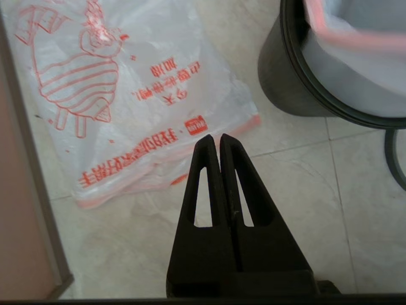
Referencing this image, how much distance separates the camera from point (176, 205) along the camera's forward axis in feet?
1.90

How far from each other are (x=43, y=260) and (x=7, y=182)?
0.18 m

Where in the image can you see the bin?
[286,89]

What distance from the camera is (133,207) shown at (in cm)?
57.9

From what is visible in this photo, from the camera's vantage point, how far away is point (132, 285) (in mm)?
588

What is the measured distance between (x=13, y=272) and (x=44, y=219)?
0.11 meters

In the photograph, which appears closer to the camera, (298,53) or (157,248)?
(298,53)

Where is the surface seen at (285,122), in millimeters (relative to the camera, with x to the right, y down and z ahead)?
(166, -61, 566)

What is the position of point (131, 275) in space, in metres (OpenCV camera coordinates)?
(-0.156, 0.268, 0.587)

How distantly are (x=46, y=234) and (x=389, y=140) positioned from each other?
73.5 centimetres

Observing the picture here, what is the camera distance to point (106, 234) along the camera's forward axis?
0.58m

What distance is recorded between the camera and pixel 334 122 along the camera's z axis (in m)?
0.57

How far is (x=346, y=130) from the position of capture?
56.9 centimetres

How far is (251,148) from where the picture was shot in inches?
22.42

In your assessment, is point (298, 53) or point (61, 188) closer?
point (298, 53)

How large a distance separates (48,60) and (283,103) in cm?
41.2

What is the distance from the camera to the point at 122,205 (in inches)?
22.77

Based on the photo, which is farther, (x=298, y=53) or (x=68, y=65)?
(x=68, y=65)
